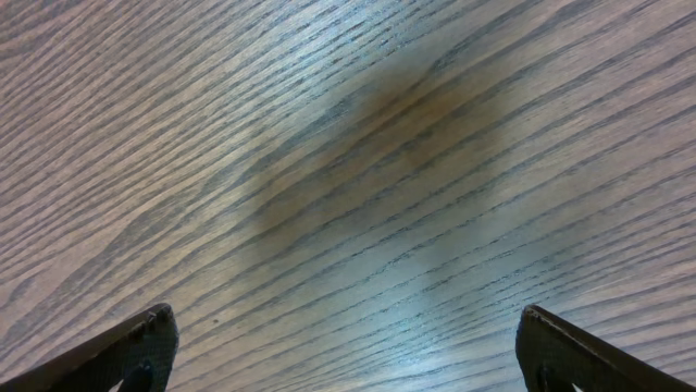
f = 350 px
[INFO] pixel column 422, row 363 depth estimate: 7 in.
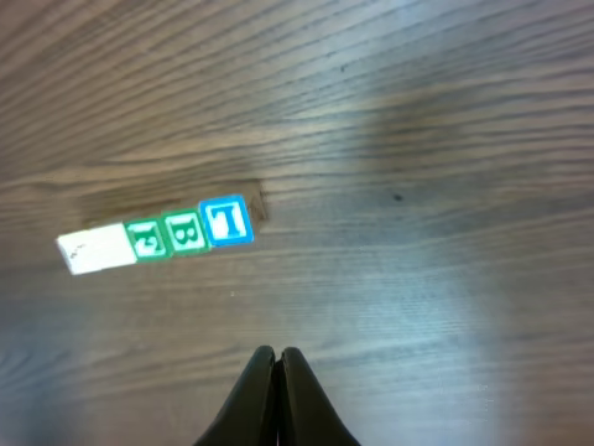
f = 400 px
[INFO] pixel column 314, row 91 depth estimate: 9 in.
